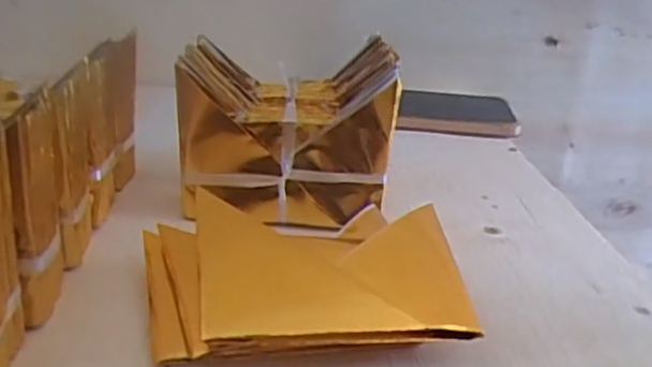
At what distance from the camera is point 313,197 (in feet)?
1.060

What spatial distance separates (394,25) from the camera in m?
0.532

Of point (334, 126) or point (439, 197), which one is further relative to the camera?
point (439, 197)

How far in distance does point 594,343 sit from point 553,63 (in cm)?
35.6

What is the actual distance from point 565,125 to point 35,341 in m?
0.481

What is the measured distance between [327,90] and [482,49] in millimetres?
227

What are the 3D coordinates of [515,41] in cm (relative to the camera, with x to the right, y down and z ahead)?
(15.1, -11.3, 55.0)

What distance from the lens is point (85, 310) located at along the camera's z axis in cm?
25.6

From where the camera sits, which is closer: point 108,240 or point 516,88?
point 108,240

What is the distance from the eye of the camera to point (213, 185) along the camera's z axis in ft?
1.053

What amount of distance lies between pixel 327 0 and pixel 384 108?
24.1cm

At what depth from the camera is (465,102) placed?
1.793 feet

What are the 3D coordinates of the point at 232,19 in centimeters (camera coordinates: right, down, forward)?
(-7.5, -13.0, 54.9)

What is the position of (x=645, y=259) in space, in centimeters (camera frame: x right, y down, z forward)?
(31.0, 7.3, 66.9)

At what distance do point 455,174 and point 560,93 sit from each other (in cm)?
21.8

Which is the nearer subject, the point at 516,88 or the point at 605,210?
the point at 516,88

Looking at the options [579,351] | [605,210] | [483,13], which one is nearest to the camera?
[579,351]

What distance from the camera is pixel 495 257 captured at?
31.6 cm

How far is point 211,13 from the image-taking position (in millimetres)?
552

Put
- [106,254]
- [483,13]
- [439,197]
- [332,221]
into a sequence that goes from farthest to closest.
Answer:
[483,13] → [439,197] → [332,221] → [106,254]

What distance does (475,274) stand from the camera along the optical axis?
29.8cm

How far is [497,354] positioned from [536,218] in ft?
0.431

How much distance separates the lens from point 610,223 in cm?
64.4
